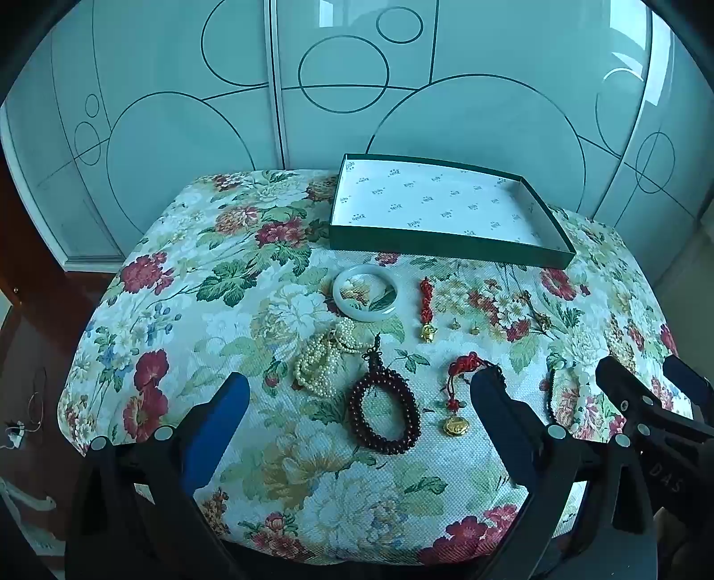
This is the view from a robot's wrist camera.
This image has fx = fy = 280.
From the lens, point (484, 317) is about 26 centimeters away.
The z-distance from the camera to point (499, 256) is 31 centimeters.
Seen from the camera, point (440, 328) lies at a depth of 25 centimeters.
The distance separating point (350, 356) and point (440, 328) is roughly 9 centimeters.
